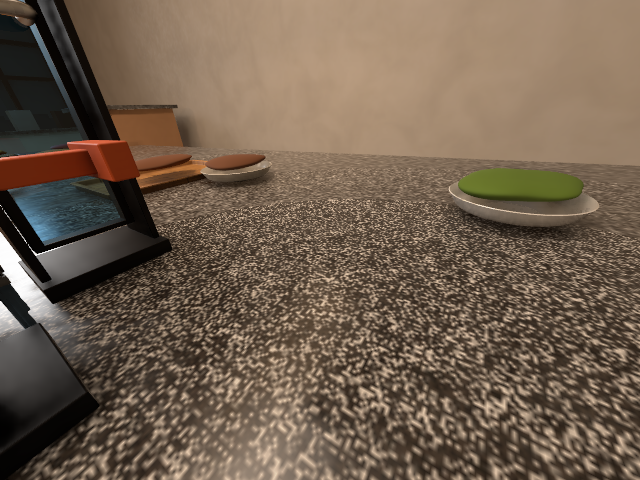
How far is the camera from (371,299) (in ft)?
1.15

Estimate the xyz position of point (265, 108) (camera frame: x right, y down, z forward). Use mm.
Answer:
(-596, -1439, 2633)

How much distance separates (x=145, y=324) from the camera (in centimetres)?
32.8

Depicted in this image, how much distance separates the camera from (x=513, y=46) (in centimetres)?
147.6

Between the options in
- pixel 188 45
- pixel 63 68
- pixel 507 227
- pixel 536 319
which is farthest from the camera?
pixel 188 45

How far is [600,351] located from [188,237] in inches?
27.32

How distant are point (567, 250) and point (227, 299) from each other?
0.60m

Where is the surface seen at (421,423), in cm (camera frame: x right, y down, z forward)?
(8.8, 16.0, 21.0)

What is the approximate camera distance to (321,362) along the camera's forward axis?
265 mm

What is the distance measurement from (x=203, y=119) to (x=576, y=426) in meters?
3.94

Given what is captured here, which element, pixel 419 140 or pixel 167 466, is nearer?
pixel 167 466

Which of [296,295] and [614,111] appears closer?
[296,295]

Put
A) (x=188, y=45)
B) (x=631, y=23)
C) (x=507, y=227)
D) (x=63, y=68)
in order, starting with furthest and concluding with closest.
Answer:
(x=188, y=45) > (x=631, y=23) > (x=507, y=227) > (x=63, y=68)

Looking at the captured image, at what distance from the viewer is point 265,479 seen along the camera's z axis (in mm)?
182

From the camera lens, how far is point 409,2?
1645 millimetres

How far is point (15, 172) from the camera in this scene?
0.678ft

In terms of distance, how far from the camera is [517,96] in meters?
1.56

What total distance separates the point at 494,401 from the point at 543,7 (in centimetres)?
214.7

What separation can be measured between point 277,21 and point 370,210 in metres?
2.48

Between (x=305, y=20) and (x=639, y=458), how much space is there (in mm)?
2779

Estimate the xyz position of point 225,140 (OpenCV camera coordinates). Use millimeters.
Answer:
(-1249, -1315, 3181)

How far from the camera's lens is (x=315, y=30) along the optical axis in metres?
2.04

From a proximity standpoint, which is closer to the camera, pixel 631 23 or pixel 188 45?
pixel 631 23
